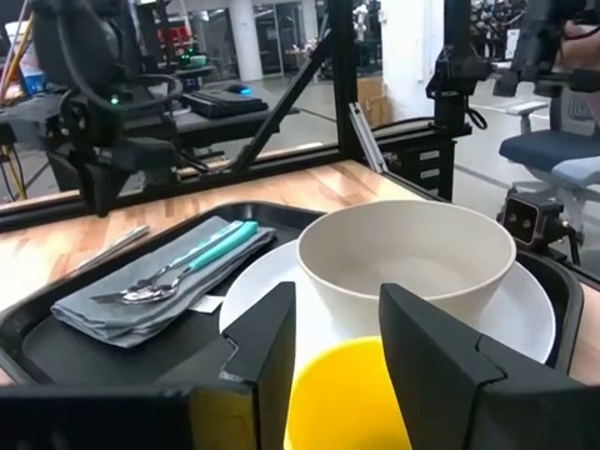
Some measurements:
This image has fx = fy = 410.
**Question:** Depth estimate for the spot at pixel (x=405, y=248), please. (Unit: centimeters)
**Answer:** 39.6 centimeters.

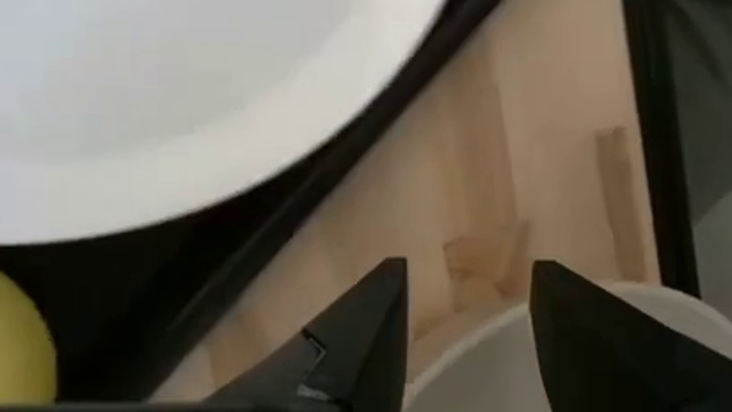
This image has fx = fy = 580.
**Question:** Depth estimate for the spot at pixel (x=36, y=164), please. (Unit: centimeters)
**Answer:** 16.9 centimeters.

